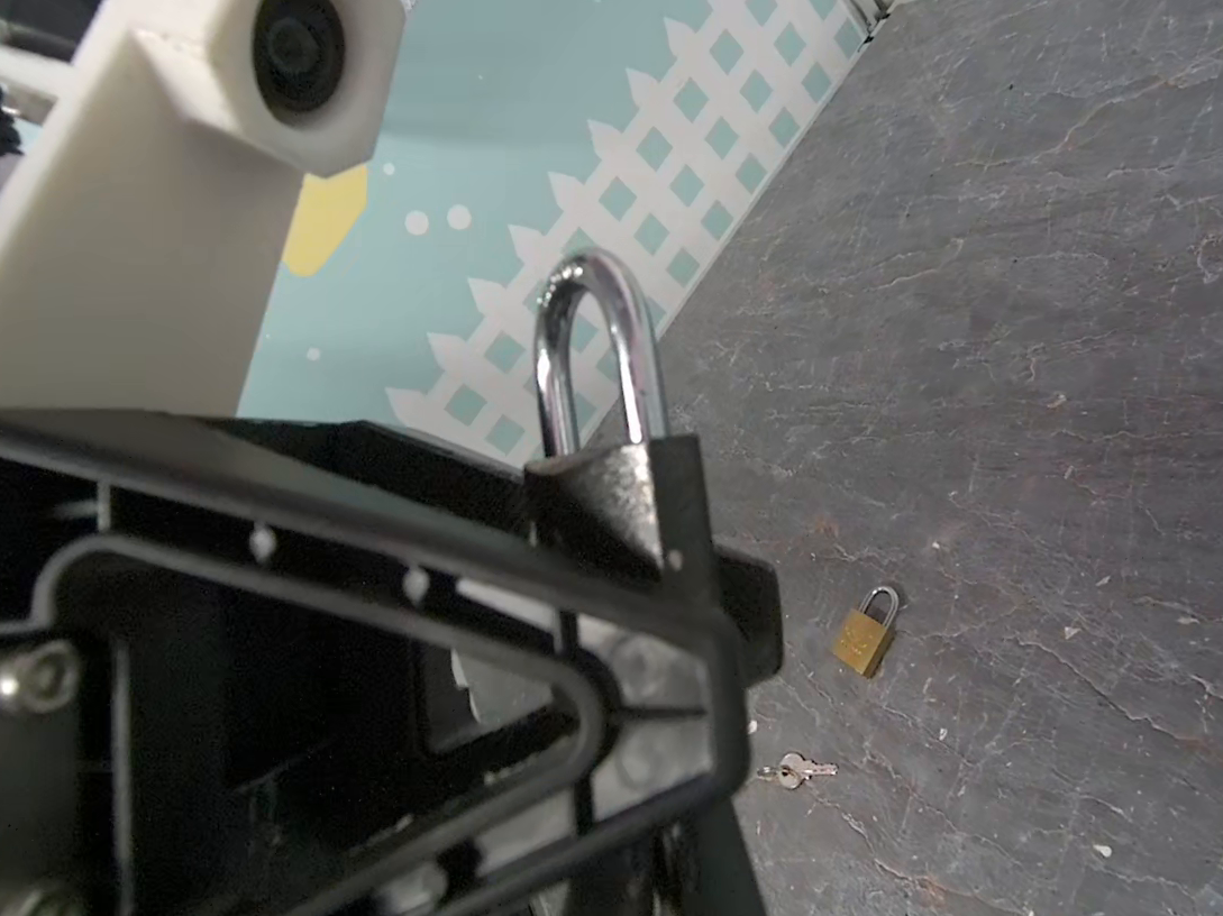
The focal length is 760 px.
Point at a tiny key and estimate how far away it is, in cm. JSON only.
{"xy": [797, 769], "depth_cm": 36.7}
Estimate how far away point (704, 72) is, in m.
0.758
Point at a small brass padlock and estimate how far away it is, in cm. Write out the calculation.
Location: (869, 637)
Edges: (850, 668), (890, 585)
Size in the image = √((890 − 850)² + (668 − 585)²) = 92 px
Actual size ≈ 4.6 cm
Distance from the camera = focal length × actual size / size in the image = 760 × 4.6 / 92 = 38.0 cm
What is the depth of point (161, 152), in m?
0.109
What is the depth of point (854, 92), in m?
0.705
